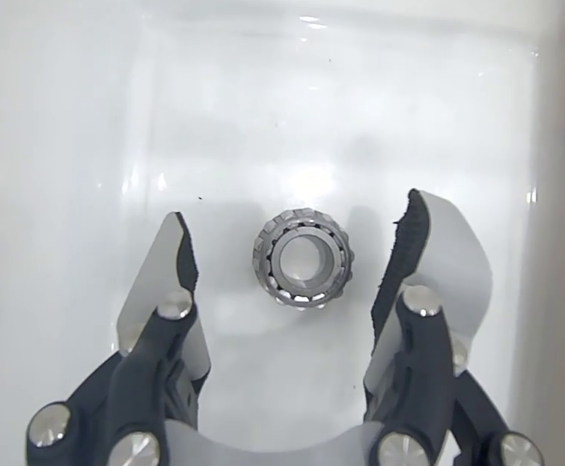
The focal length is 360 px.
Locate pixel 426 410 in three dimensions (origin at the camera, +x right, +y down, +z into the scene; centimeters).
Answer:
(2.6, 3.2, 6.5)

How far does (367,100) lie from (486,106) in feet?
0.167

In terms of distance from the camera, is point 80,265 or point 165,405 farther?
point 80,265

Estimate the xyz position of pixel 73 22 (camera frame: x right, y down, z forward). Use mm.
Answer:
(-84, -84, 136)

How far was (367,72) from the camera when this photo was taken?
0.465ft

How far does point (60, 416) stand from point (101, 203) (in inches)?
3.48

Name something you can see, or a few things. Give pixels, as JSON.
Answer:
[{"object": "clear bin", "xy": [66, 57]}]

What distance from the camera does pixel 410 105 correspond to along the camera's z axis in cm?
14.3

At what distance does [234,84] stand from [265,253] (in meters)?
0.069

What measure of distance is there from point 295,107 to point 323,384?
0.113 meters

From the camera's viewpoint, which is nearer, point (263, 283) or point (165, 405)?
point (165, 405)

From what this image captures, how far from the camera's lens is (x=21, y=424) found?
0.469ft

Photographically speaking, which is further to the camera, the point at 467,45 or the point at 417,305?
the point at 467,45

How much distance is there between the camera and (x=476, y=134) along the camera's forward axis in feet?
0.473

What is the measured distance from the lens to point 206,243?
0.143 m

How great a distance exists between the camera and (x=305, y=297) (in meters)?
0.133

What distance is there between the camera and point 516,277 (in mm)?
147

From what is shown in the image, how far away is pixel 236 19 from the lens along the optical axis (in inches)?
5.45
